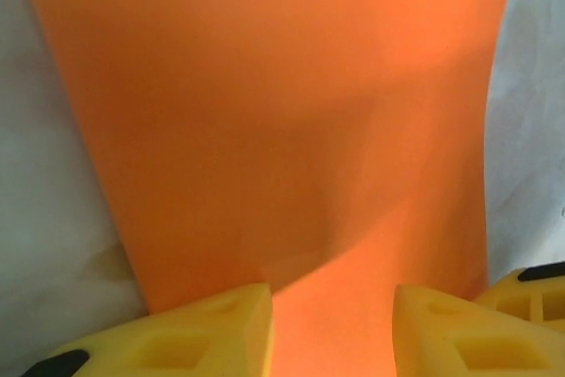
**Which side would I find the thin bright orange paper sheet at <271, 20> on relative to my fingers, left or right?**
Left

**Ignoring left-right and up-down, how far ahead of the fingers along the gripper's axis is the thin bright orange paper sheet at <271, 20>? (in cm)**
1.0 centimetres

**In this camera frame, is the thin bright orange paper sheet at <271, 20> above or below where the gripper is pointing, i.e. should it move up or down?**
Up

